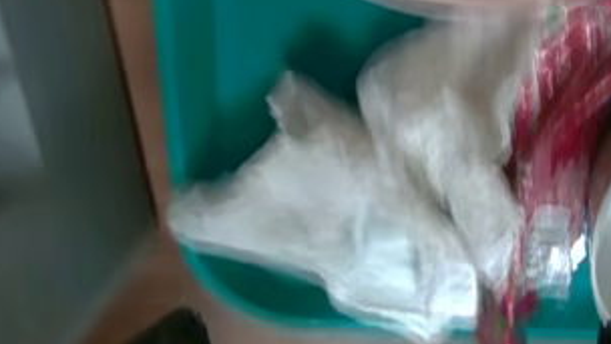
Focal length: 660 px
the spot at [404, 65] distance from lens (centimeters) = 20.1
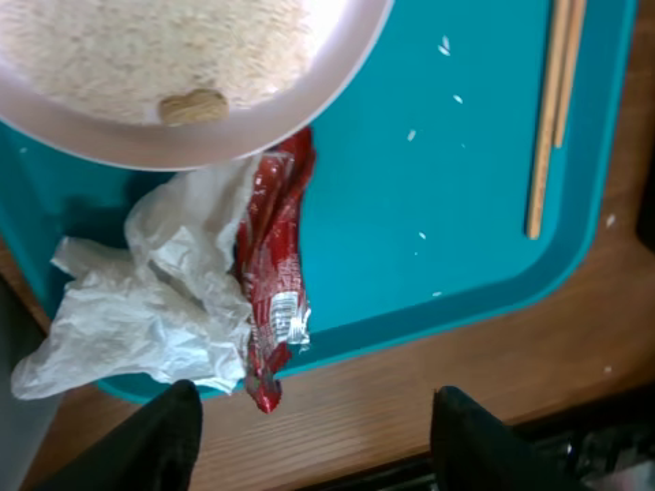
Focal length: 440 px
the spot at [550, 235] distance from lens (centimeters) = 28.2
